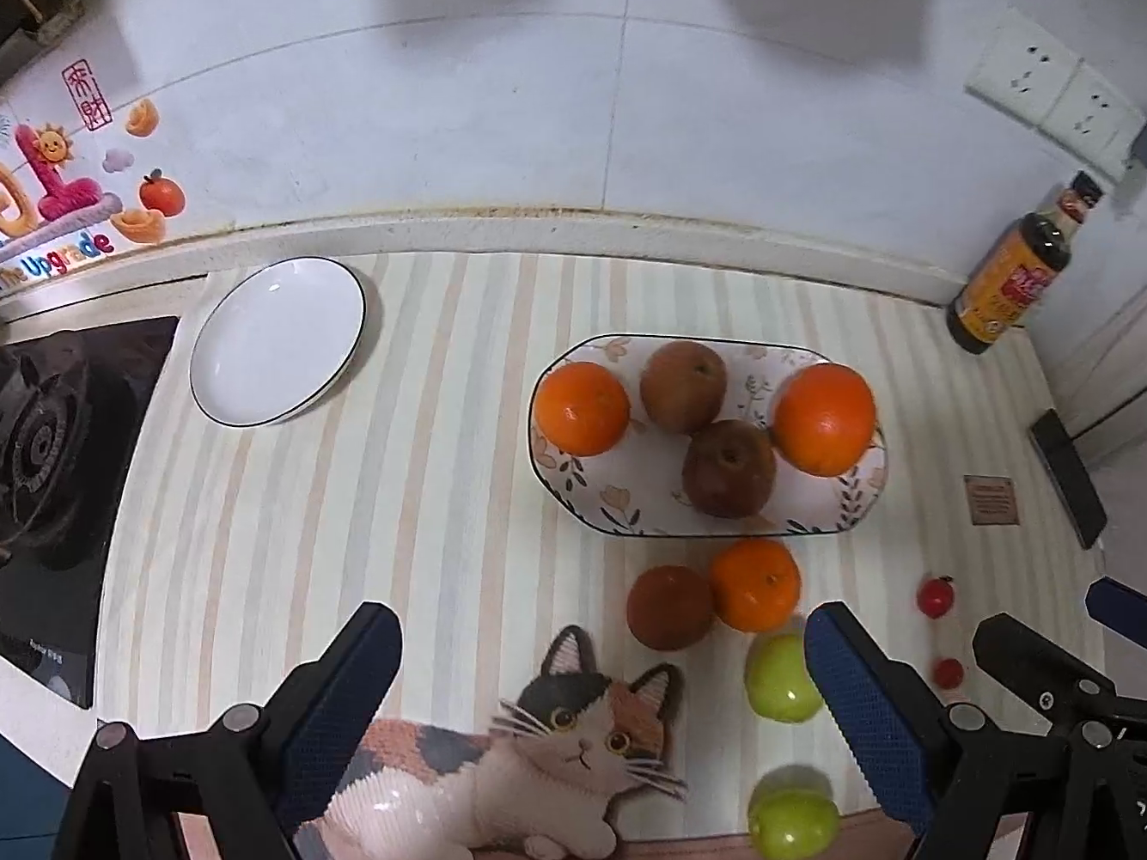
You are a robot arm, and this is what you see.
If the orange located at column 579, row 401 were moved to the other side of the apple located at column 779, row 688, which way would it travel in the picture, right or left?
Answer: right
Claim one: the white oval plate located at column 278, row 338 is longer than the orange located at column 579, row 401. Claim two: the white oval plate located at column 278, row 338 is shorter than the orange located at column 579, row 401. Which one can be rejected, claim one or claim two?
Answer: claim two
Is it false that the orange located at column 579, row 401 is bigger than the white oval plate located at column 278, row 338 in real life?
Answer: yes
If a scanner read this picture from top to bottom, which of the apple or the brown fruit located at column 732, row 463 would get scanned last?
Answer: the apple
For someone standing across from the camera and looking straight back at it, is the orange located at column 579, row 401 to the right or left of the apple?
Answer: right
